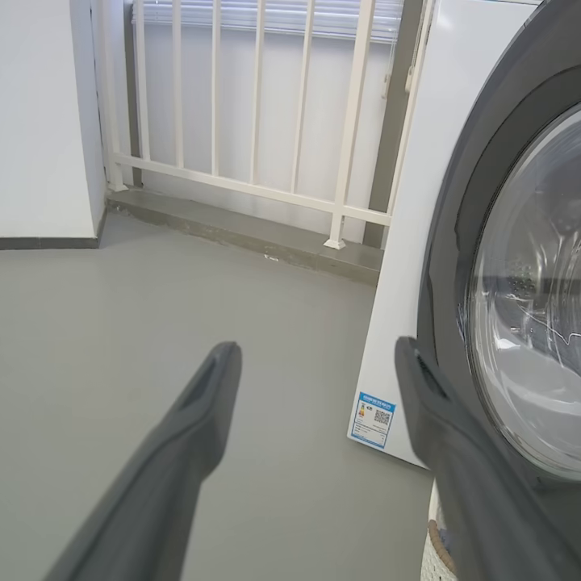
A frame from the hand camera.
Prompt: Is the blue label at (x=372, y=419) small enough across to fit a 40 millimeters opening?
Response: No

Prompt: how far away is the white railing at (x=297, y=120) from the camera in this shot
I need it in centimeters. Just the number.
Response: 132.3

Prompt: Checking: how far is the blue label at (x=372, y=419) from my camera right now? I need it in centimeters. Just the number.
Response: 67.0

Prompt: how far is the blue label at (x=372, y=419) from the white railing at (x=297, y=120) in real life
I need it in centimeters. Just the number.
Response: 101.3

